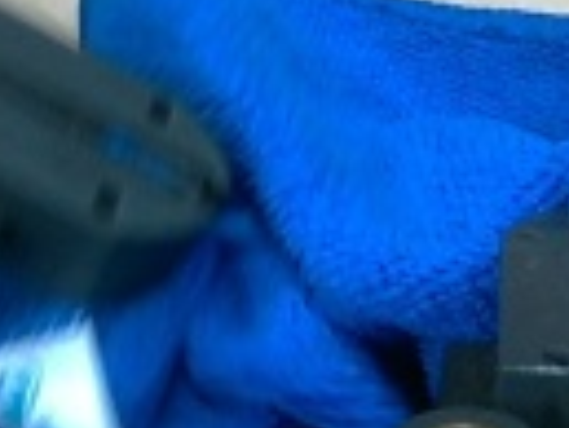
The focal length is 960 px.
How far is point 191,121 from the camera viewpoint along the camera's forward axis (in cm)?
9.8

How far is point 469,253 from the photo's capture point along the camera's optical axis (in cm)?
9.0

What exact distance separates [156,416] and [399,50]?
5.9 centimetres

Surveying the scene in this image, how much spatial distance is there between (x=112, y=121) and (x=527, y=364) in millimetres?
47

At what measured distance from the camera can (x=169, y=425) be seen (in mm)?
106

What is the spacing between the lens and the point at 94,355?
11.2 cm

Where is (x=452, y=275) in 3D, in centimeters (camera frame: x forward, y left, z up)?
(9.0, -1.6, -0.6)

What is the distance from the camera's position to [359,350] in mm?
97

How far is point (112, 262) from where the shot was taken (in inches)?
4.11

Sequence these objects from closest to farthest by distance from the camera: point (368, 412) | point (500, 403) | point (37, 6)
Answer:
point (500, 403), point (368, 412), point (37, 6)

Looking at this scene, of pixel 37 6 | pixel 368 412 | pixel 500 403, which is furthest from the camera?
pixel 37 6

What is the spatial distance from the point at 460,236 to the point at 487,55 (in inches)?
1.88

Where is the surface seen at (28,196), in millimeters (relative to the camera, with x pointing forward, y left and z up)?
(105, 24, 2)

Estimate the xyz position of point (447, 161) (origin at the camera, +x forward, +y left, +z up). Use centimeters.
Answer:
(9.9, -1.7, 0.6)

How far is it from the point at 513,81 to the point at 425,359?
48 millimetres

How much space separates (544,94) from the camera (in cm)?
12.3

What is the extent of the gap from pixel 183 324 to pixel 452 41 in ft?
0.19

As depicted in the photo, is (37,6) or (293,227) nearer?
(293,227)

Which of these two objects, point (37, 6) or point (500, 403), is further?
point (37, 6)

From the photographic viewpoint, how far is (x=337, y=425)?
9.8 centimetres

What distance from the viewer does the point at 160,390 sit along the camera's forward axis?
0.344 ft
